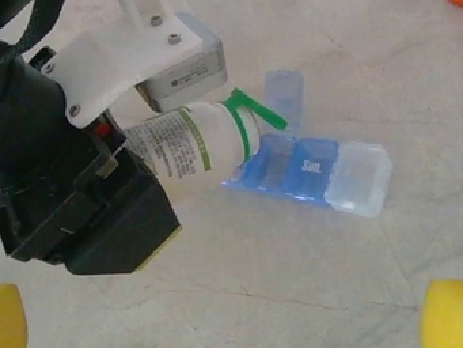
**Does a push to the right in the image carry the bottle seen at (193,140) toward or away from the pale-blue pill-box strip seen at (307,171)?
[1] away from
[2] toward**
[2] toward

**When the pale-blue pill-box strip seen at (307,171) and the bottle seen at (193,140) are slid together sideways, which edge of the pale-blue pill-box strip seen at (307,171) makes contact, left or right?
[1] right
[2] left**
[2] left

